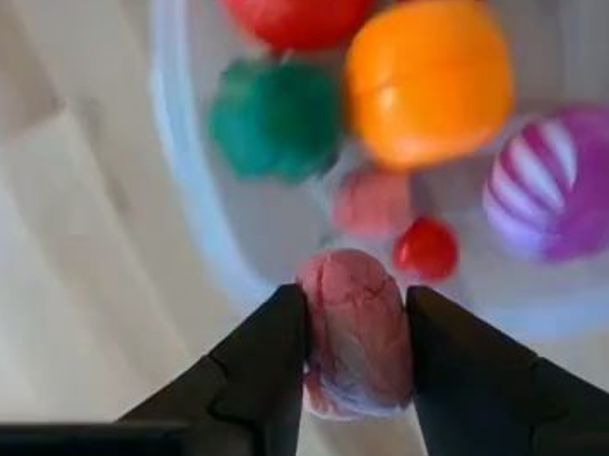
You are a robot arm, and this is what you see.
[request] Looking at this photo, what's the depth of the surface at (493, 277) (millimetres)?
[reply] Approx. 224 millimetres.
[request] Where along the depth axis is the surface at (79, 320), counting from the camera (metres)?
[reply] Approx. 0.269 metres.
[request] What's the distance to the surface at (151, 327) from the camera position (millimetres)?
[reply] Approx. 262 millimetres.
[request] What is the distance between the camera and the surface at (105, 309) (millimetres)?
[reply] Approx. 265 millimetres.
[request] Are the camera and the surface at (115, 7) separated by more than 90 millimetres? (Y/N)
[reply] Y.
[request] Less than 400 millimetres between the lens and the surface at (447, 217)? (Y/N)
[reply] Y.
